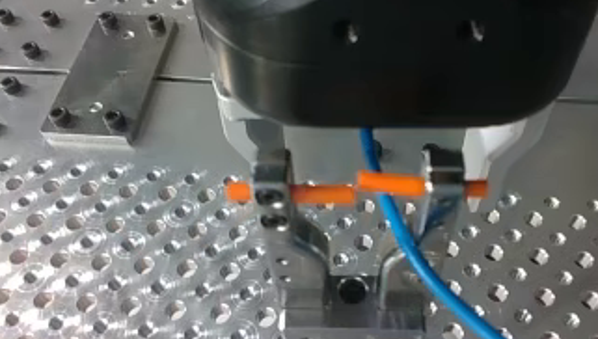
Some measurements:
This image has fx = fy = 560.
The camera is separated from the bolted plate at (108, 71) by 339 mm.
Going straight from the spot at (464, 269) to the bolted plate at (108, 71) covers 229 mm.
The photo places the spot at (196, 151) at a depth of 305 mm.
